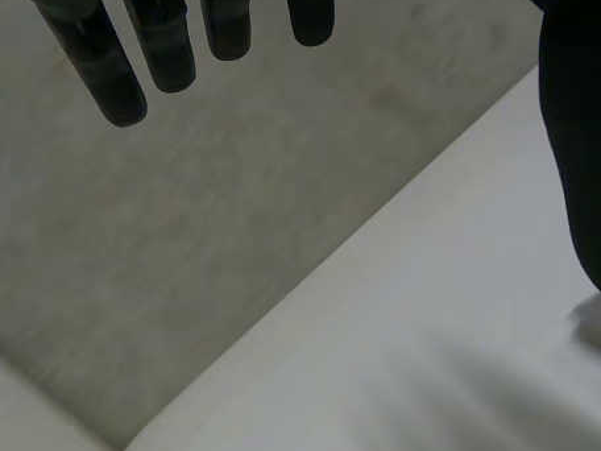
What's the depth of pixel (328, 199) in this frame in centimeters? Answer in JSON.
=> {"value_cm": 70.8}
What's the depth of pixel (376, 42) in this frame in centimeters? Answer in JSON.
=> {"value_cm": 69.0}
What's the depth of pixel (21, 5) in this frame in centimeters? Answer in JSON.
=> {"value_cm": 62.3}
What's the depth of pixel (27, 230) in this frame in centimeters? Answer in JSON.
=> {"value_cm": 65.6}
